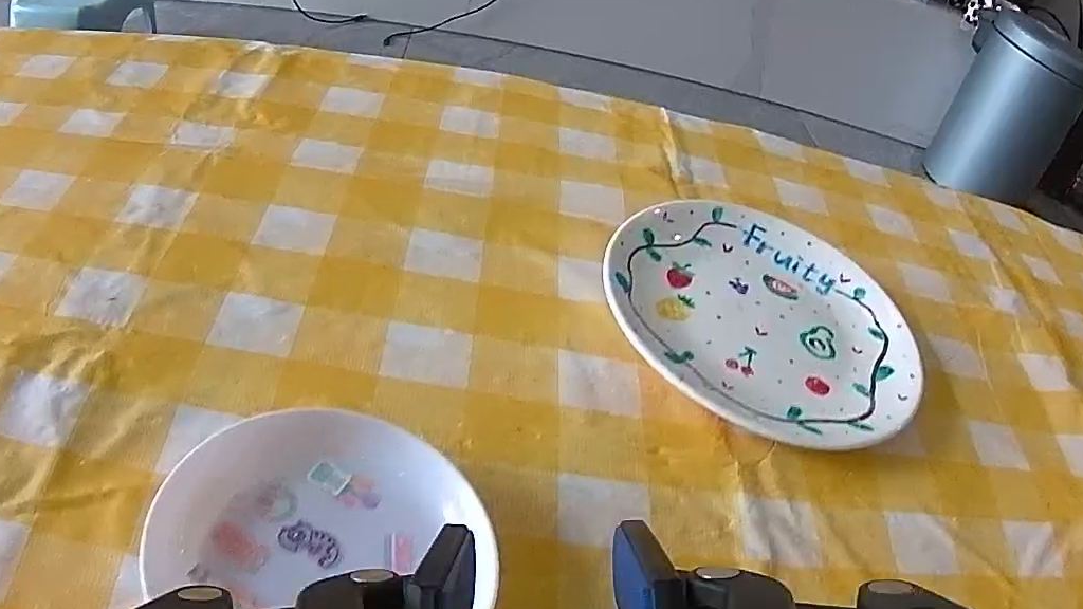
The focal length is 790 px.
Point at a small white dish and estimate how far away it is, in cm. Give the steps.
Location: (736, 303)
Edges: (609, 241), (917, 407)
Size in the image = √((917 − 609)² + (407 − 241)²) = 350 px
True size ≈ 14.2 cm
Depth = focal length × true size ÷ size in the image = 790 × 14.2 ÷ 350 = 32.1 cm
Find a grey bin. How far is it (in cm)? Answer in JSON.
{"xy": [1030, 79], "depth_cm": 118.4}
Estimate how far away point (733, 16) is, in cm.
132.9
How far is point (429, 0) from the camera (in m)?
1.29
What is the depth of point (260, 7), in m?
1.27
